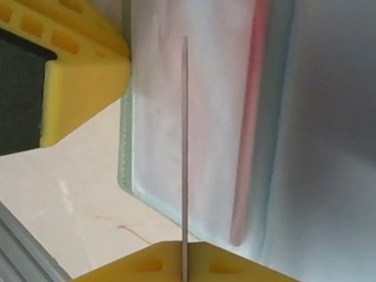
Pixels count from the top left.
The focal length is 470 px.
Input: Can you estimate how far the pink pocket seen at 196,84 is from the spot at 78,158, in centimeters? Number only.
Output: 10.6
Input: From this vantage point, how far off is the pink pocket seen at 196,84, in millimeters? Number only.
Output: 156
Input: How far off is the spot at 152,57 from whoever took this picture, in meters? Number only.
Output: 0.168
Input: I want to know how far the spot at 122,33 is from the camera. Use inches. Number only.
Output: 7.3
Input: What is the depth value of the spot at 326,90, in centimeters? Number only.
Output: 12.9
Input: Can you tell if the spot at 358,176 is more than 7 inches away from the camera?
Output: no
